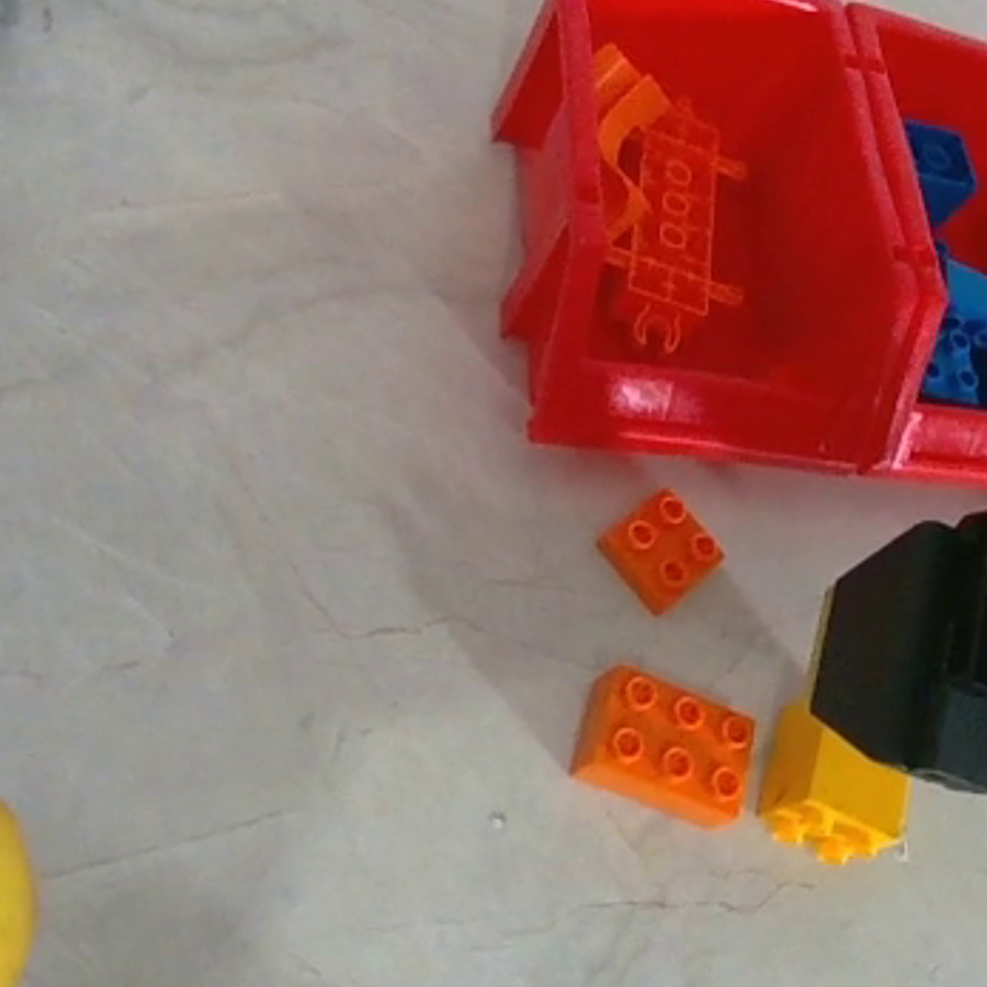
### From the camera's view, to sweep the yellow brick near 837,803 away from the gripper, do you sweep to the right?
yes

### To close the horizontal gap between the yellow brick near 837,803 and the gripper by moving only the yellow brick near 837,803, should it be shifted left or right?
left

